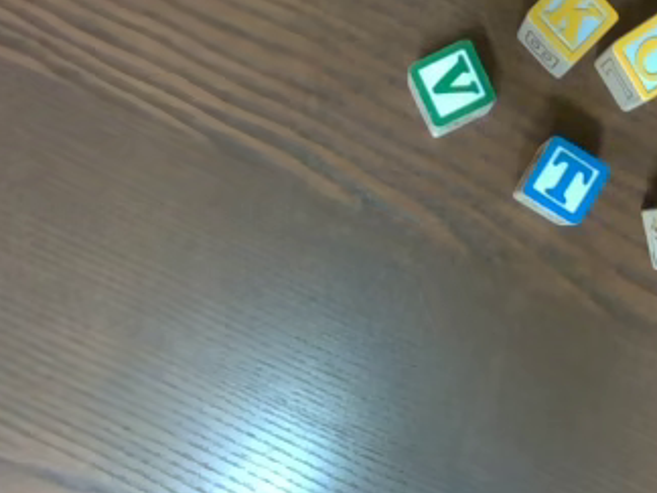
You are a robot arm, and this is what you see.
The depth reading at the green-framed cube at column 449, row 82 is 28.9 cm.
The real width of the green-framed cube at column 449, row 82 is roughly 3.3 cm.
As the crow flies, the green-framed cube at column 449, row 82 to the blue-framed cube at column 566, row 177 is 6.7 cm.
